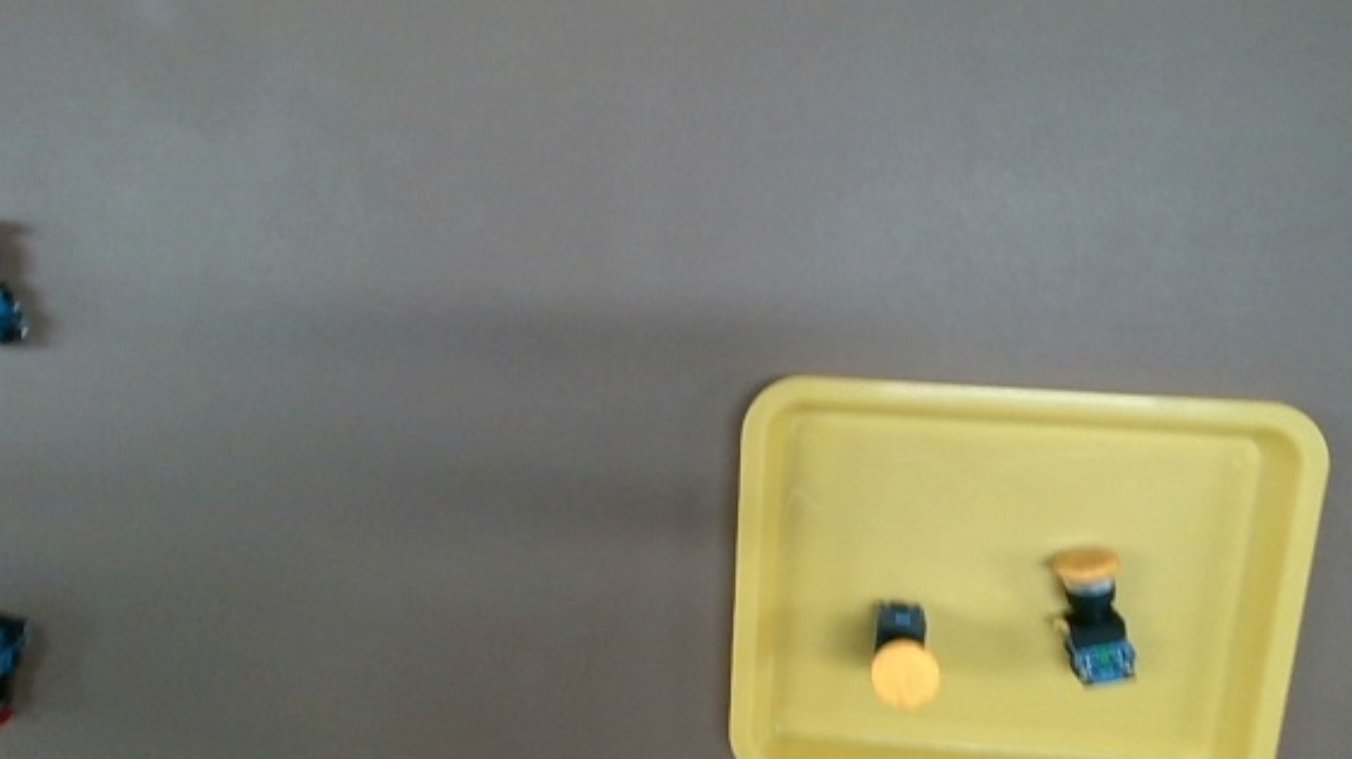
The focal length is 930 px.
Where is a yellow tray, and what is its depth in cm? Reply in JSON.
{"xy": [887, 490], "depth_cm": 57.1}
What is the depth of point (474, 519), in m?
0.601
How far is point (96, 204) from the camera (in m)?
0.580
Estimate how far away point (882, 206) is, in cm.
53.5
